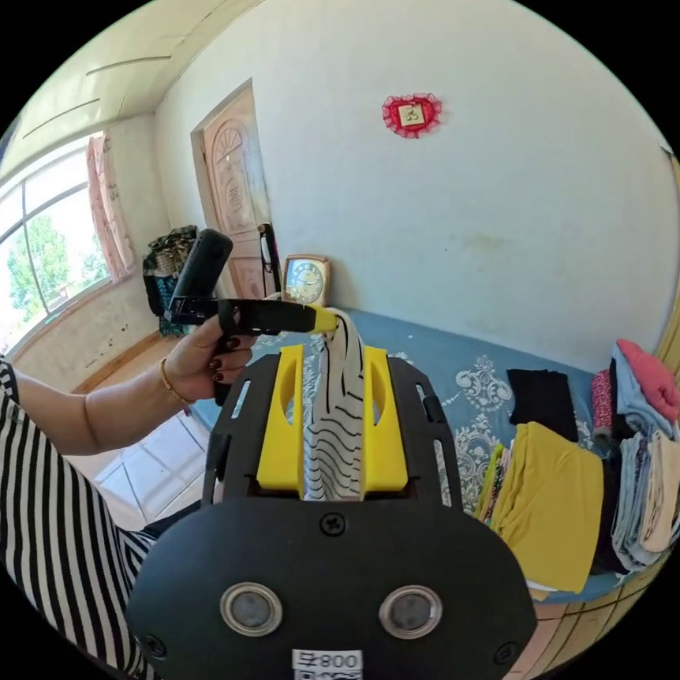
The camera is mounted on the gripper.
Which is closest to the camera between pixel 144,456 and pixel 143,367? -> Pixel 144,456 is nearer the lens.
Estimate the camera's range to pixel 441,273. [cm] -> I'd say 114cm.
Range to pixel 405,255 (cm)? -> Somewhere near 120cm.
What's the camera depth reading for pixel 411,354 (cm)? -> I'd estimate 111cm.
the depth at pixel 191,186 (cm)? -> 192cm from the camera.
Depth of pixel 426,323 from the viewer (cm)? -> Somewhere near 133cm.
